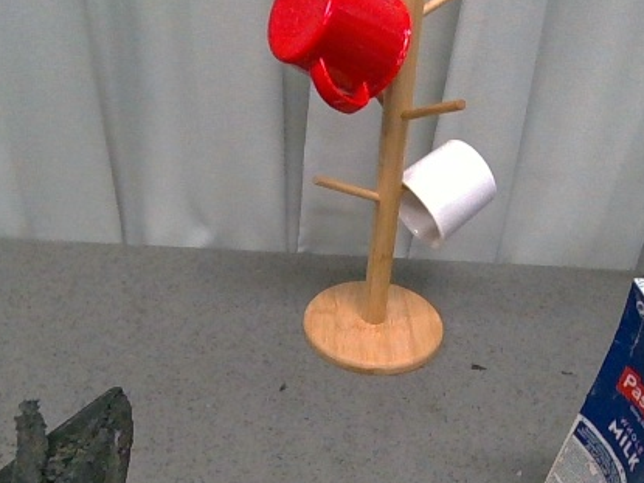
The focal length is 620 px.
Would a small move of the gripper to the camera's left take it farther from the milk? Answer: yes
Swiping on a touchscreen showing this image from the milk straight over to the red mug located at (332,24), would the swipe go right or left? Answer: left
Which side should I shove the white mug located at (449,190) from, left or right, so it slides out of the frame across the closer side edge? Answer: left
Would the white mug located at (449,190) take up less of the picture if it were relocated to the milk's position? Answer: no
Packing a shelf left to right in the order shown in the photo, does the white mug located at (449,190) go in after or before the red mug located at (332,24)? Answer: after
